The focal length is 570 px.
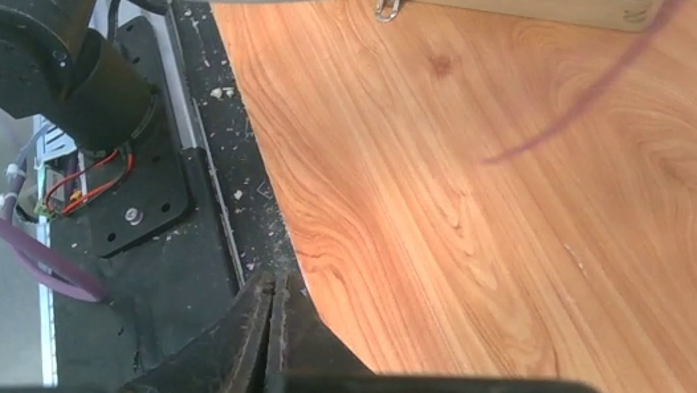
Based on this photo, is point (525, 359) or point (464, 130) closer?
point (525, 359)

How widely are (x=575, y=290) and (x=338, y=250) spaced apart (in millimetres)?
111

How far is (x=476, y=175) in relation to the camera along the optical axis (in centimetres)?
28.8

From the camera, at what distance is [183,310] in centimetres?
30.2

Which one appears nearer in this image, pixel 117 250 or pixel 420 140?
pixel 420 140

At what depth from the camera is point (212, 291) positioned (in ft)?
0.993

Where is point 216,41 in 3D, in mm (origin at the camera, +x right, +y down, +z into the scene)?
(-101, -118, 430)

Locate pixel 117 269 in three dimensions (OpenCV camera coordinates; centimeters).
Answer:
(-13.9, 4.4, 32.9)

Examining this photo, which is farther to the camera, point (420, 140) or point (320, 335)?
point (420, 140)

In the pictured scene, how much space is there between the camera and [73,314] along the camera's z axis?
0.322 m

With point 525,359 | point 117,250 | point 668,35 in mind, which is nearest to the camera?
point 525,359

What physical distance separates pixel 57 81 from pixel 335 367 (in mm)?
276

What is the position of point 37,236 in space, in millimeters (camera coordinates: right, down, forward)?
(-211, 27, 366)

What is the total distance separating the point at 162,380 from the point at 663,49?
11.47 inches

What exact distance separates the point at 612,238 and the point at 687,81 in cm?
8.6

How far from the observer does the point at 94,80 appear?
0.322 meters

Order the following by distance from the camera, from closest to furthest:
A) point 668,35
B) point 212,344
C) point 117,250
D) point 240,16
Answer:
point 212,344 < point 668,35 < point 117,250 < point 240,16

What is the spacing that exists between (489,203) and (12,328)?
0.971ft

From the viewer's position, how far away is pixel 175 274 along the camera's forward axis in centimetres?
31.5

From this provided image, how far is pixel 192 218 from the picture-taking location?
33.1cm

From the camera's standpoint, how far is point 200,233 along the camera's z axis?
324mm

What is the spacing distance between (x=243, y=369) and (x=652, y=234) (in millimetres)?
219

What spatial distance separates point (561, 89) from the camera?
29.6cm
